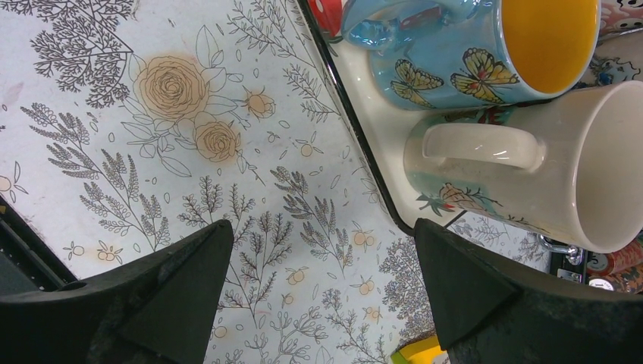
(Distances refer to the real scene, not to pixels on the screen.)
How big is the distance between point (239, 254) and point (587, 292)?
208 millimetres

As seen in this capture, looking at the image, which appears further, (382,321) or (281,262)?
(382,321)

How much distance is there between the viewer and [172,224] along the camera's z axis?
0.705ft

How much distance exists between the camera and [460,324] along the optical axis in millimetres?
99

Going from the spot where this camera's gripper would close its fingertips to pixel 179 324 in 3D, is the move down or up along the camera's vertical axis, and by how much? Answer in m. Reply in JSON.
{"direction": "down", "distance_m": 0.022}

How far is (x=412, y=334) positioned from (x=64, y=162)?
31.6 cm

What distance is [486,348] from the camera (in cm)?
8.4

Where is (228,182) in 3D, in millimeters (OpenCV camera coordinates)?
(-66, -2, 226)

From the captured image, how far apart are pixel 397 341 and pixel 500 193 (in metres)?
0.192

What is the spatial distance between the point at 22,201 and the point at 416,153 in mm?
259

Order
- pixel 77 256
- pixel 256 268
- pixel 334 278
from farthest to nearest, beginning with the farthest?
1. pixel 334 278
2. pixel 256 268
3. pixel 77 256

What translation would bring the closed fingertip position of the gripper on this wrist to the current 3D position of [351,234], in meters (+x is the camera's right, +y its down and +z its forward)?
(0.023, 0.023, 0.125)

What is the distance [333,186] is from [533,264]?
11.48 inches

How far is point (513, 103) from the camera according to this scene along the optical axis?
0.203 metres

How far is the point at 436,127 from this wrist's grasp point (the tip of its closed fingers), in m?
0.084

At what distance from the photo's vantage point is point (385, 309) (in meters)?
0.303

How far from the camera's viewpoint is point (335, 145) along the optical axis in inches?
10.10

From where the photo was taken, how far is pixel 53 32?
0.575 feet

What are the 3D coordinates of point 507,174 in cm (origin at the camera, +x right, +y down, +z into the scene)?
(10.4, -0.7, 18.5)

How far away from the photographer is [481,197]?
213 mm

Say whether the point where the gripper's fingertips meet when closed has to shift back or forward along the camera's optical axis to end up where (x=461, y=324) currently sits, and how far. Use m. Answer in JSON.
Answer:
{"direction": "back", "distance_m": 0.050}

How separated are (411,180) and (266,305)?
0.156 meters

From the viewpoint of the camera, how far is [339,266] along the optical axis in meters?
0.274

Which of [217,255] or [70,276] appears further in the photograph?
[70,276]

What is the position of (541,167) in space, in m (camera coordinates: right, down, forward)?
(0.111, -0.009, 0.167)

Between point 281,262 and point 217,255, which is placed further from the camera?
point 281,262

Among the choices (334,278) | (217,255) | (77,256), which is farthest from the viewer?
(334,278)
